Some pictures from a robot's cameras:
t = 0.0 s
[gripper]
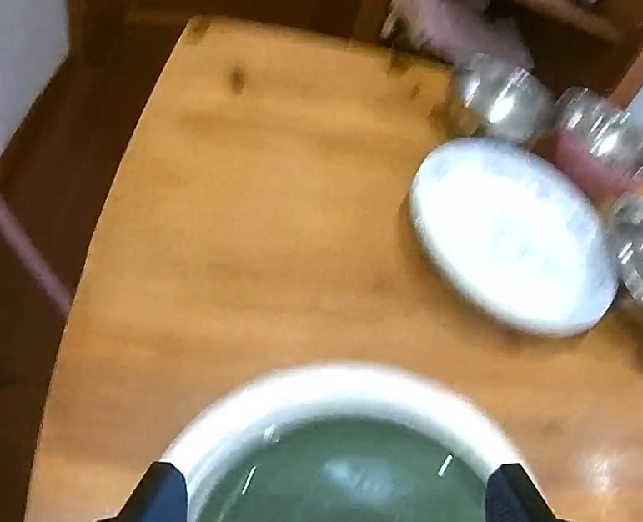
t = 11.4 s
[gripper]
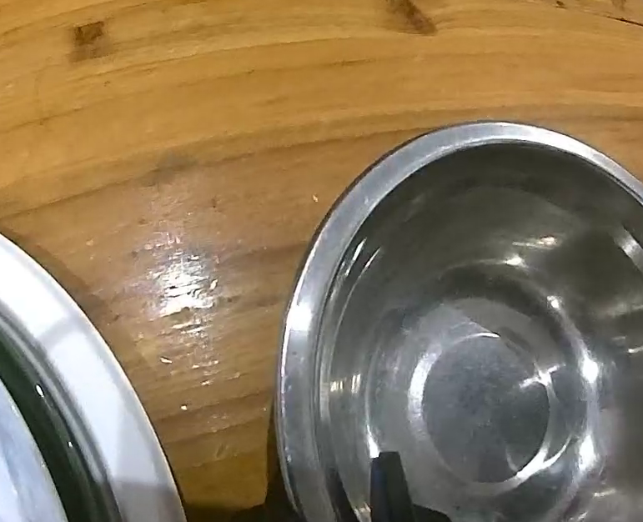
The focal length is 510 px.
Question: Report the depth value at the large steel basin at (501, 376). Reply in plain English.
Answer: The depth is 16.0 cm.

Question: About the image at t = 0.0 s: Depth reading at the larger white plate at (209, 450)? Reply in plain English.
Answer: About 23.4 cm.

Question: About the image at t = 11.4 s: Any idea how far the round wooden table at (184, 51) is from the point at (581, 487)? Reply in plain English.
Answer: It comes to 21.5 cm.

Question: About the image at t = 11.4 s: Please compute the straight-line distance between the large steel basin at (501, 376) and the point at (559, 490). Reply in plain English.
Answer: 4.6 cm or so.

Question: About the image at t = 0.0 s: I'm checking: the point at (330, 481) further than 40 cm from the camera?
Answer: Nope

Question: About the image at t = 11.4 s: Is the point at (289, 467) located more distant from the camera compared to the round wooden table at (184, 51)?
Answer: Nope

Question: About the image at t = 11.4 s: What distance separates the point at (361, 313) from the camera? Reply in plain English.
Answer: Maybe 14.1 cm.

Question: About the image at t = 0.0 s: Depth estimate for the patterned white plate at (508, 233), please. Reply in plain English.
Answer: It's about 39.4 cm away.

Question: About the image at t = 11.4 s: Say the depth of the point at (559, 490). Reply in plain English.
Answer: 14.8 cm, roughly.

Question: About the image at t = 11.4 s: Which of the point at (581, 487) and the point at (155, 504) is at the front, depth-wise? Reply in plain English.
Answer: The point at (155, 504) is nearer the lens.

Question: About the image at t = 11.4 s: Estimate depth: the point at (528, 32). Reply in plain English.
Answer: Estimated at 23.4 cm.

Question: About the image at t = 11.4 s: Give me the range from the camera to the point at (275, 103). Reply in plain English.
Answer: Around 18.2 cm.

